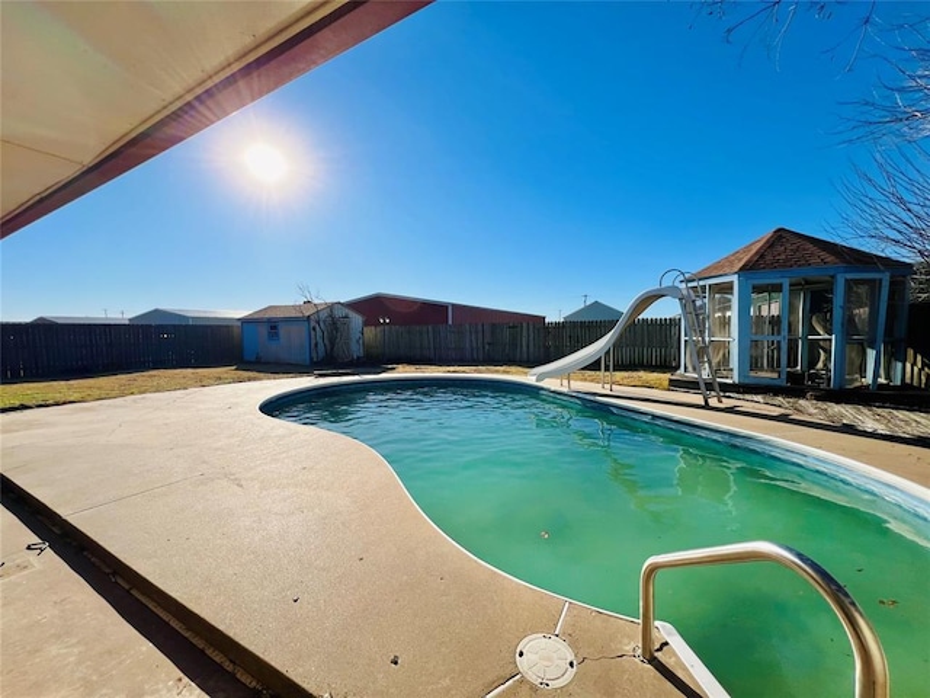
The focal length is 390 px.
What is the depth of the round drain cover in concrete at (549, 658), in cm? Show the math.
Opposite edges: (515, 661), (576, 661)
True size ≈ 25.0 cm
Size in the image = 576 − 515 = 61 px
Depth = focal length × true size / size in the image = 390 × 25.0 / 61 = 159.8 cm
